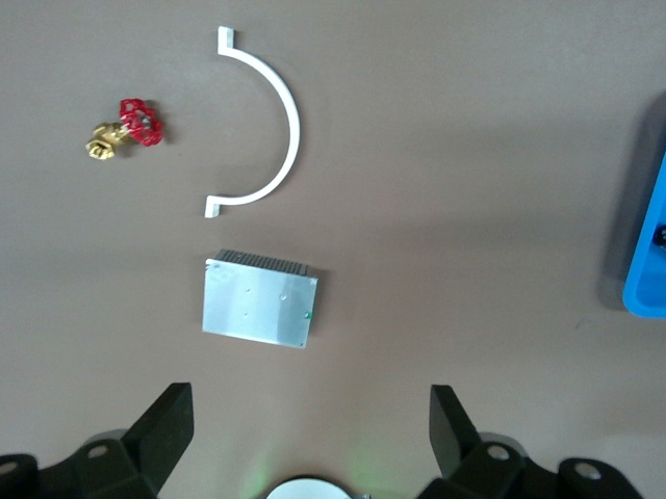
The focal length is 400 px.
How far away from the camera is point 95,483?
0.089m

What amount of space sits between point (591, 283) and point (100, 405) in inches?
27.59

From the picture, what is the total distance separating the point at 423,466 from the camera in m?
0.616

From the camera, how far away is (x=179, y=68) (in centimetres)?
42.6

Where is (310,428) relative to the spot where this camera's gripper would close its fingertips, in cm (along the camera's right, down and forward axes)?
(-2.8, 19.7, 43.2)

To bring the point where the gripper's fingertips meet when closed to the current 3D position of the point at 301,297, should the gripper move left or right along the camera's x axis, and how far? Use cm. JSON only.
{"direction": "left", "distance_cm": 3.1}

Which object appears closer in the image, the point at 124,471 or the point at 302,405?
the point at 124,471

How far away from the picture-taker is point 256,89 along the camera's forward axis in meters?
0.432

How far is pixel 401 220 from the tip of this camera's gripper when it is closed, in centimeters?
34.3

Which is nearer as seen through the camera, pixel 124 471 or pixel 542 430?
pixel 124 471

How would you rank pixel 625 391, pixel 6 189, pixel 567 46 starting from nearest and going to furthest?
pixel 567 46, pixel 6 189, pixel 625 391

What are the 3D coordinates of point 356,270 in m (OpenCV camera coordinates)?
(0.025, 0.021, 0.504)

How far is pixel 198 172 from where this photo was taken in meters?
0.466

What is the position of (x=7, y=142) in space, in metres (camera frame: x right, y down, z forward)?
(-0.377, -0.127, 0.459)

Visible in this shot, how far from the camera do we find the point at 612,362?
542mm

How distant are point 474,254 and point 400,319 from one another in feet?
0.412

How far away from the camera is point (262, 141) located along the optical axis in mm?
452

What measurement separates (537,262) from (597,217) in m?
0.084

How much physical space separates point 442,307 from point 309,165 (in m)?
0.245

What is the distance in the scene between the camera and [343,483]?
0.633 m

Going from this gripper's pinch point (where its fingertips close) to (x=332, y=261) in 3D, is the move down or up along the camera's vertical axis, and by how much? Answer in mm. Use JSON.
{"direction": "up", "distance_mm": 53}

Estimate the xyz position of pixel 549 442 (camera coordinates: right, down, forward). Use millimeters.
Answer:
(317, 280, 593)

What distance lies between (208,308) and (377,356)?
23.1cm

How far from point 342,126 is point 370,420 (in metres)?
0.413

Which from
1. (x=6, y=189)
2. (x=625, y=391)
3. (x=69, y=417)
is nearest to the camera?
(x=6, y=189)

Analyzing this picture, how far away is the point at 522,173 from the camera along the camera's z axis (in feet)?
1.497
